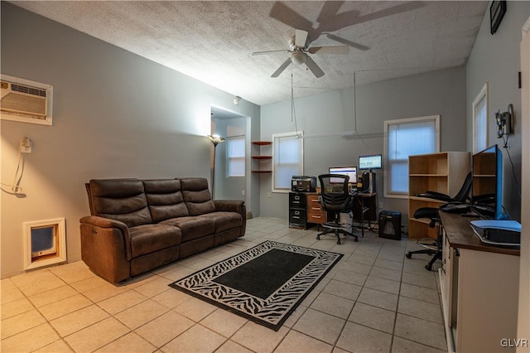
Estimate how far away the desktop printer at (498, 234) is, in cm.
125.8
